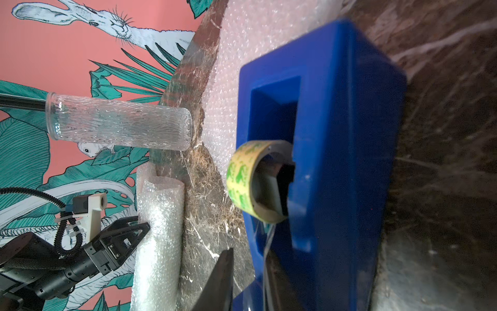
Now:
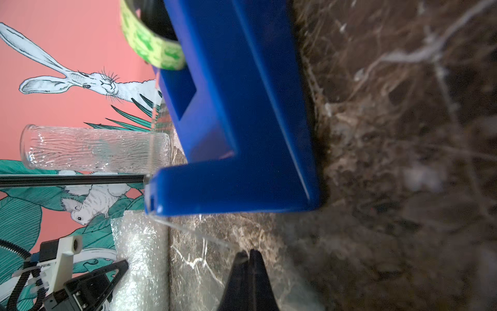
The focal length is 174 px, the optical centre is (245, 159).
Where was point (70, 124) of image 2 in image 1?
[73, 59]
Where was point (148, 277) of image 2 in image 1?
[167, 240]
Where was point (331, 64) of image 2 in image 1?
[408, 267]
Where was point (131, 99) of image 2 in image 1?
[145, 46]
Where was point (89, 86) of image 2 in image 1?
[97, 24]
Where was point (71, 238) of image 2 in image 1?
[99, 197]
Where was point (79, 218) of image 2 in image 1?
[86, 150]
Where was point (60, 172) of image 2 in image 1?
hidden
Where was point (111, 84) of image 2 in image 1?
[123, 26]
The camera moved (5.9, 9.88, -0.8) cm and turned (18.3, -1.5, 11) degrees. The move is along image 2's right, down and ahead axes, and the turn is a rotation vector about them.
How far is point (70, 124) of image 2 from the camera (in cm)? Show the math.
Same point in image 1: (73, 59)
Lens distortion: small, but non-square pixels can throw off triangulation
Depth ≈ 52.3 cm
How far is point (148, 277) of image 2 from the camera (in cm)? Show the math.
Same point in image 1: (167, 240)
Lens distortion: small, but non-square pixels can throw off triangulation
Depth ≈ 30.3 cm
